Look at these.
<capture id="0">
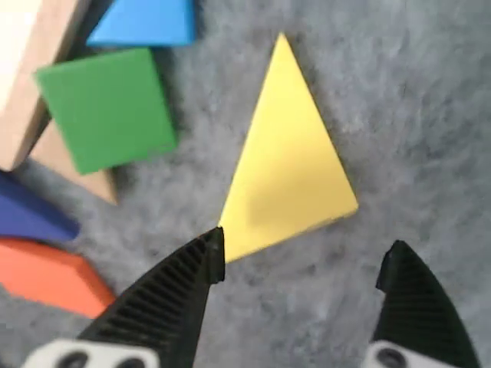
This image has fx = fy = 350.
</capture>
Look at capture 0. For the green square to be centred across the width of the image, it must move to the right.
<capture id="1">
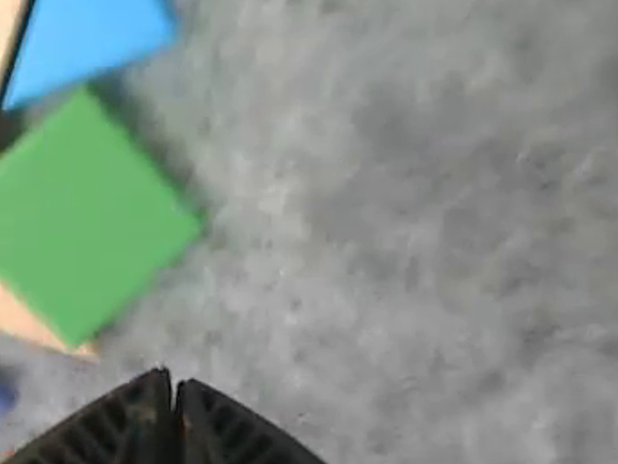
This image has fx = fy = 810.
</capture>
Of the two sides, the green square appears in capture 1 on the left.
